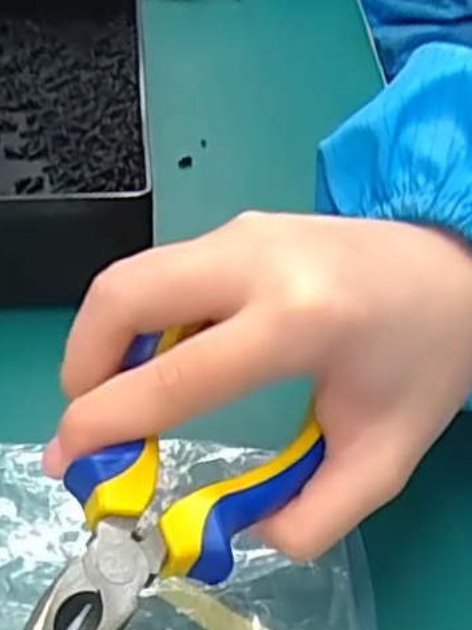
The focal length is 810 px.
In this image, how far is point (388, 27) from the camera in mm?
821

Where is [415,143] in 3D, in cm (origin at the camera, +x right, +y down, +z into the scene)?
(5.1, -4.8, 25.2)

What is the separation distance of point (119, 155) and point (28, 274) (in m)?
0.09

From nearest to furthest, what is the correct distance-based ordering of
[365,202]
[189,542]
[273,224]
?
[189,542] → [273,224] → [365,202]

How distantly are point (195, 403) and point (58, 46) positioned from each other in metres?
0.37

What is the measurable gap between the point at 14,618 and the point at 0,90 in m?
0.33

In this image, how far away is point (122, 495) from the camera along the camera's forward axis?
0.630 feet

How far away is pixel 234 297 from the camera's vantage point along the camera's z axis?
8.13 inches

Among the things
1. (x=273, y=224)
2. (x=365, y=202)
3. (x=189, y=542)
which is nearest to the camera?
(x=189, y=542)

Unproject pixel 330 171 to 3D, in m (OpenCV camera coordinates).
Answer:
(0.030, -0.044, 0.276)

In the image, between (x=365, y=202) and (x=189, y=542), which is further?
(x=365, y=202)

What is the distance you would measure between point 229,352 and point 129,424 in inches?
1.21

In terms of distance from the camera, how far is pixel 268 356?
0.20m

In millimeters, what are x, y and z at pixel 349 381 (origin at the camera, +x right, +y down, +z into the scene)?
(29, 18, 209)

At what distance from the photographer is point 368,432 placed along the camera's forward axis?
219 millimetres

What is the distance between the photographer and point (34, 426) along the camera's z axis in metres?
0.34

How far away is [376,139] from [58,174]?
0.680 ft

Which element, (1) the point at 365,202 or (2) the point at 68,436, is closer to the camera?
(2) the point at 68,436

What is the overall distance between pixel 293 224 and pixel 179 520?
0.09 metres

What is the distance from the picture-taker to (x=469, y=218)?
0.24 meters

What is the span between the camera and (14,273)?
341mm

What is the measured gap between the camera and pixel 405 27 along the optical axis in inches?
32.06
